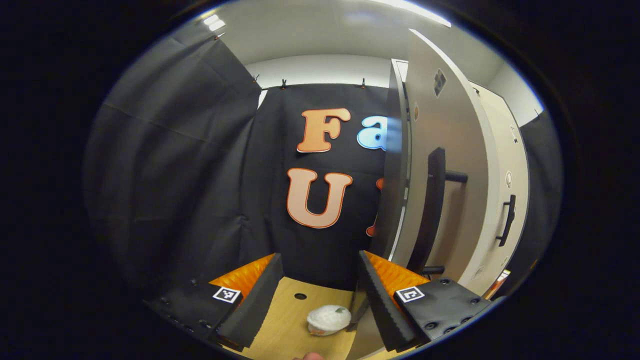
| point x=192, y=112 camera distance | 399 mm |
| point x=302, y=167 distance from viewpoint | 778 mm |
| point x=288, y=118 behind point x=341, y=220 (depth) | 114 mm |
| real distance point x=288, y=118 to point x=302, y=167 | 349 mm |
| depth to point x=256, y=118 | 782 mm |
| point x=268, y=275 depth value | 99 mm |
